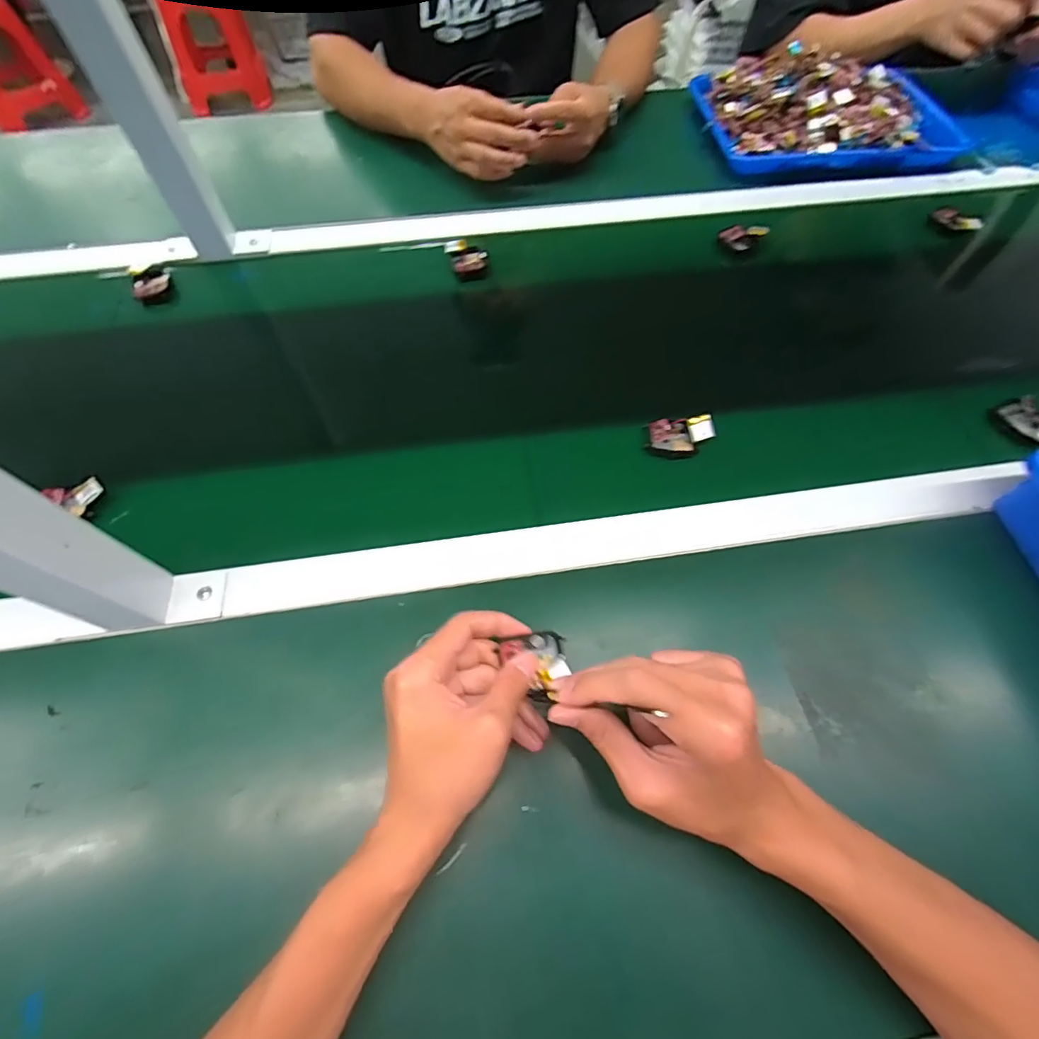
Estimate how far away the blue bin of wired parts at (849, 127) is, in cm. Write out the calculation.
Edge pixels: (701, 123), (943, 109)
Physical size: about 33.9 cm
Size in pixels = sqrt((943 - 701)^2 + (123 - 109)^2) = 242 px
Focal length: about 500 px
Distance = focal length * physical size / size in pixels = 500 * 33.9 / 242 = 70.0 cm
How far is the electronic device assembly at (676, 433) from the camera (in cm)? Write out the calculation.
Edge pixels: (646, 441), (716, 434)
Physical size: about 6.3 cm
Size in pixels = sqrt((716 - 646)^2 + (441 - 434)^2) = 70 px
Distance = focal length * physical size / size in pixels = 500 * 6.3 / 70 = 45.0 cm
